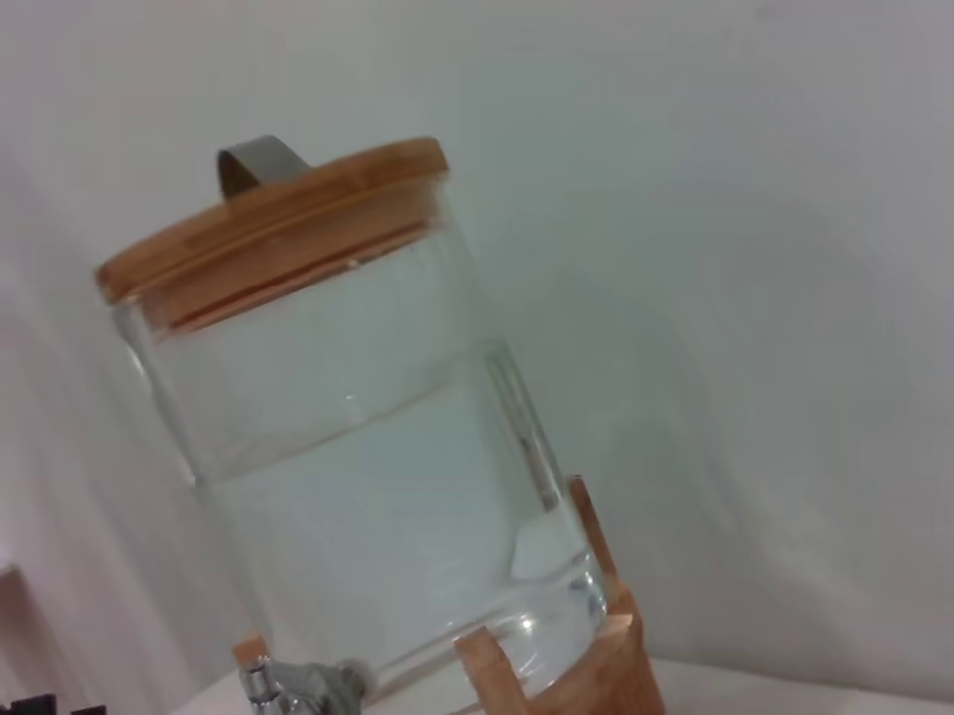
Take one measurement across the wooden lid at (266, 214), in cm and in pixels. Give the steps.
Actual size ~ 14.7 cm
Endpoints: (99, 282), (439, 146)
Size in the image = sqrt((439 - 99)**2 + (282 - 146)**2) = 366 px
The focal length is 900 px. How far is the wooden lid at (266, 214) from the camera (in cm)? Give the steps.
Depth = focal length * actual size / size in the image = 900 * 14.7 / 366 = 36.1 cm
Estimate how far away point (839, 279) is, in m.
0.411
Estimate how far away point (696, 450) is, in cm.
50.5
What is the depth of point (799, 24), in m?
0.387
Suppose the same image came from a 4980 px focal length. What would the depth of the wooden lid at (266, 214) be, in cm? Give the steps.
Depth = focal length * actual size / size in the image = 4980 * 14.7 / 366 = 200.0 cm
